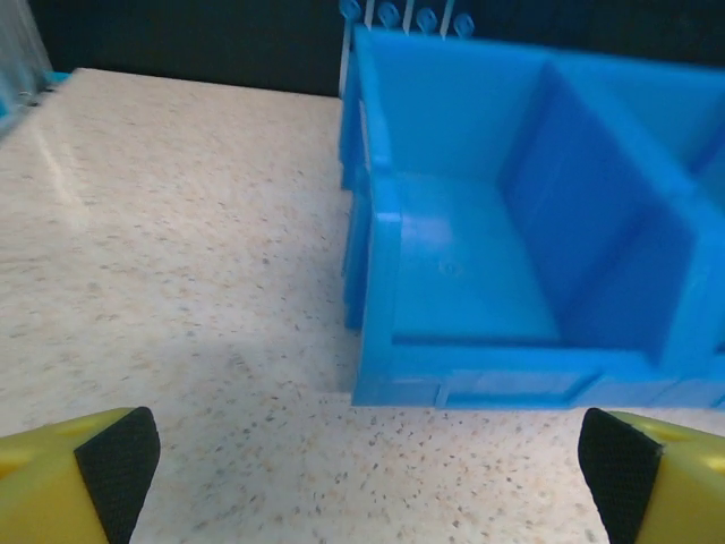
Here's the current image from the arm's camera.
- How close are the fingertips to the blue bin located at (535, 255), distance-wise?
- 26.0 cm
